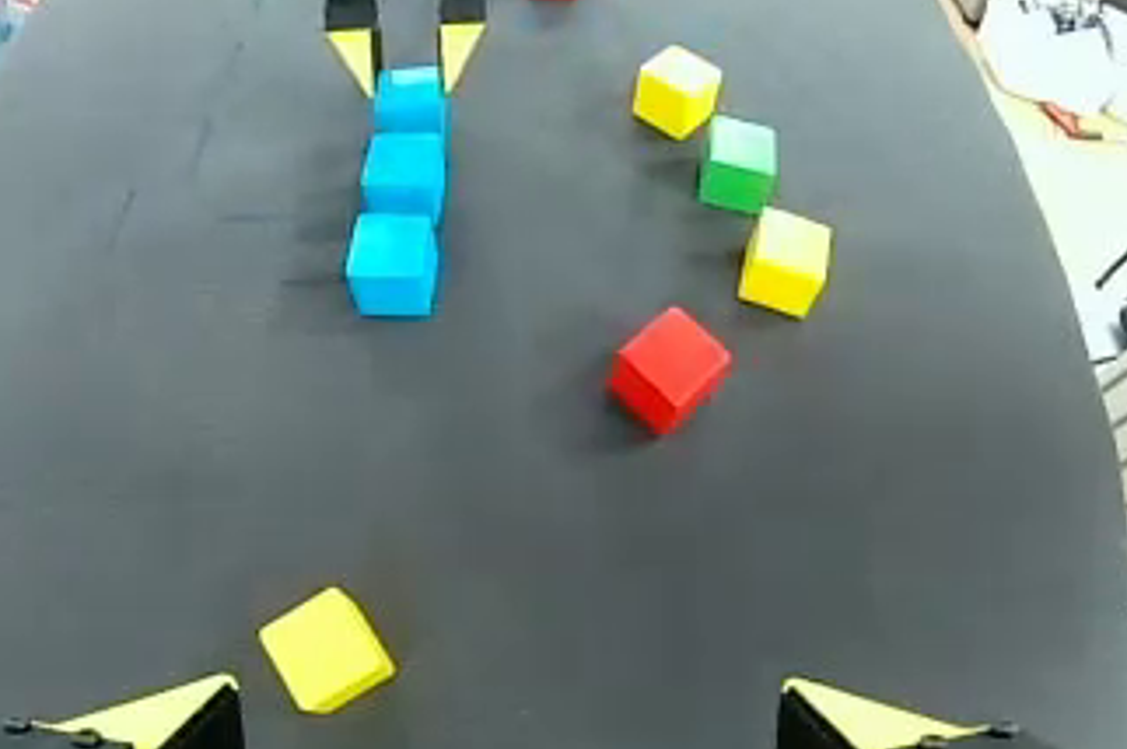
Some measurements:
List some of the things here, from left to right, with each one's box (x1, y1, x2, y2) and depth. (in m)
1. yellow cube: [259, 588, 396, 714]; 0.221 m
2. blue cube: [346, 214, 441, 318]; 0.278 m
3. blue cube: [360, 133, 444, 224]; 0.297 m
4. blue cube: [374, 66, 448, 136]; 0.313 m
5. red cube: [609, 308, 732, 434]; 0.258 m
6. yellow cube: [634, 46, 721, 140]; 0.315 m
7. green cube: [696, 116, 777, 214]; 0.296 m
8. yellow cube: [738, 206, 830, 318]; 0.275 m

